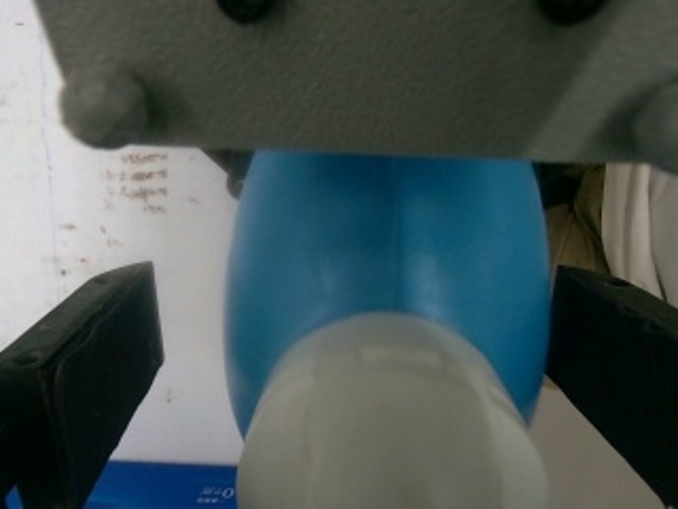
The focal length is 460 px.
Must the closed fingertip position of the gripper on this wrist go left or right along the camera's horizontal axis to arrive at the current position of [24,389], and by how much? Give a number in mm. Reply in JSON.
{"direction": "left", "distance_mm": 44}

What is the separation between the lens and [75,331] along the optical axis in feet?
0.229

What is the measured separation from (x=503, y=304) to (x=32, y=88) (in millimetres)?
314

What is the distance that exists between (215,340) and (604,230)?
1.071 feet

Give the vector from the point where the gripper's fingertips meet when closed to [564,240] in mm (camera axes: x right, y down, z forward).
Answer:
(205, -20, 322)

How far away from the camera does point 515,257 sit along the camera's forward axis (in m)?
0.079

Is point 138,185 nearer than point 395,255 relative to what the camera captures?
No

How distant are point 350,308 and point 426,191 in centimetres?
2.1

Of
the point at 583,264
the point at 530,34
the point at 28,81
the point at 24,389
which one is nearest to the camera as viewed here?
the point at 530,34

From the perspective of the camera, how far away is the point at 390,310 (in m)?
0.067

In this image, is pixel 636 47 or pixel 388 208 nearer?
pixel 636 47

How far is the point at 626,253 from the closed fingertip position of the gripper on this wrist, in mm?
350

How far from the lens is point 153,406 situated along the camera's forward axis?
0.322m

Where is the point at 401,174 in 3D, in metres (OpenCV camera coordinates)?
(0.009, -0.012, 0.070)

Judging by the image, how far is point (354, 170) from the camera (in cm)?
7.0

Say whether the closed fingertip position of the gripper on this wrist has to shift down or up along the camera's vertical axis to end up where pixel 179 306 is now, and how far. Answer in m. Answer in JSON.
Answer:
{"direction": "down", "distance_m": 0.028}

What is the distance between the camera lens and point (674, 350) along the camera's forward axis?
0.232 ft

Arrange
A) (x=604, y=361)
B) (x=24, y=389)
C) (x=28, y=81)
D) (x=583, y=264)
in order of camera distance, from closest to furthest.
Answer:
(x=24, y=389), (x=604, y=361), (x=28, y=81), (x=583, y=264)

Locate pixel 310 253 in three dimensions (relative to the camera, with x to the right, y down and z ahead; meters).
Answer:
(-0.004, 0.000, 0.070)

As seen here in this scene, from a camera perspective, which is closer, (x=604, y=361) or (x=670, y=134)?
(x=670, y=134)

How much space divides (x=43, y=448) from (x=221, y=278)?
245 millimetres

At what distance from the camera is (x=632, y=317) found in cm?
7.8

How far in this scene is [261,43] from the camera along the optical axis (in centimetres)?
4.0

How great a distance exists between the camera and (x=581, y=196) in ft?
1.434

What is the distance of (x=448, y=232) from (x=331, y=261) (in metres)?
0.018

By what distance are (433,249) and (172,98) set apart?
43 millimetres

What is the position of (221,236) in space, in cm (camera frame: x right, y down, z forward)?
(-7.8, -1.2, 29.9)
